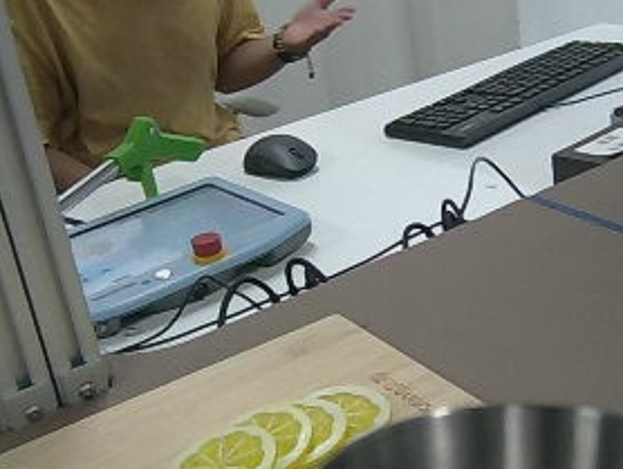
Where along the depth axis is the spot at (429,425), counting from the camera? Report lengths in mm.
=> It's 298 mm away.
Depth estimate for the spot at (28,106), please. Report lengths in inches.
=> The spot at (28,106) sits about 23.2 in away.
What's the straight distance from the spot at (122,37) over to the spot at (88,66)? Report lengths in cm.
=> Straight line: 7.4 cm.
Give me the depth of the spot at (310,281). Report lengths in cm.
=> Estimated at 83.4 cm.
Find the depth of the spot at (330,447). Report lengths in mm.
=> 520 mm.
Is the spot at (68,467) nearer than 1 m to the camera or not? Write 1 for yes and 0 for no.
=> 1
